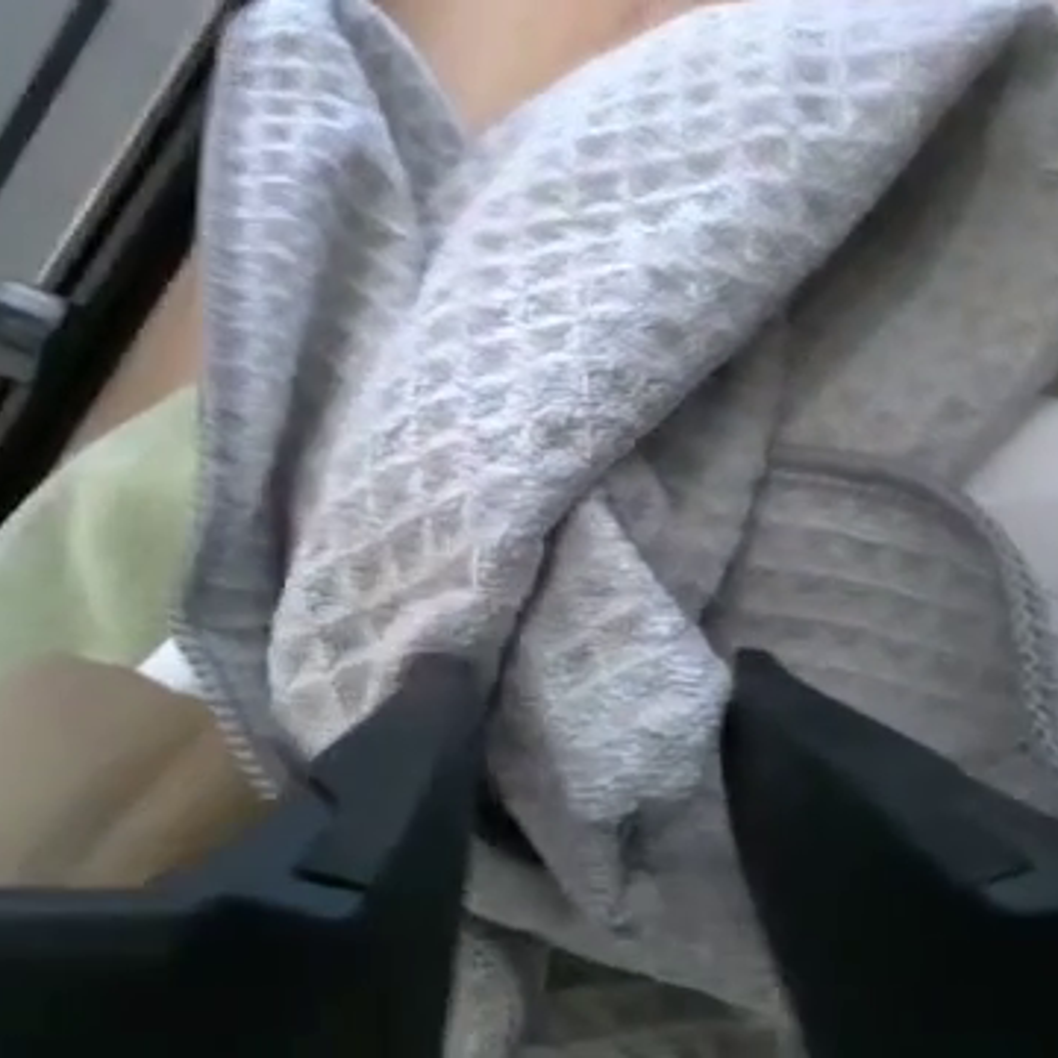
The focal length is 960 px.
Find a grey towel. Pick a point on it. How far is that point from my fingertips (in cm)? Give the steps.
Where the fingertips would meet: at (594, 706), depth ≈ 11.0 cm
Grey towel: at (636, 339), depth ≈ 11.9 cm
Ahead = object depth - fingertip depth = 11.9 - 11.0 = 0.9 cm
Right of the fingertips ≈ 0.6 cm
Down from the fingertips ≈ -4.4 cm
Distance = √(ahead² + right² + down²) = √(0.9² + 0.6² + (-4.4)²) = 4.5 cm
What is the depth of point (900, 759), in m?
0.076
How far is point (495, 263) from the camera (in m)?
0.132
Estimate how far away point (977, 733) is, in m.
0.129
